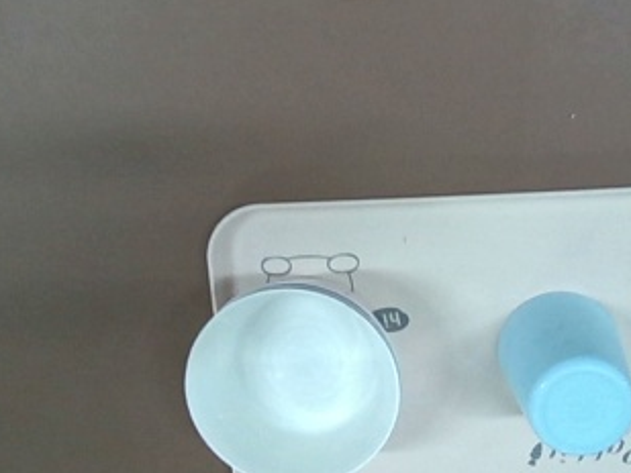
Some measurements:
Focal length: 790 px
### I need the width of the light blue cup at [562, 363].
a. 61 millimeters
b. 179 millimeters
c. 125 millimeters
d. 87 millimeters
a

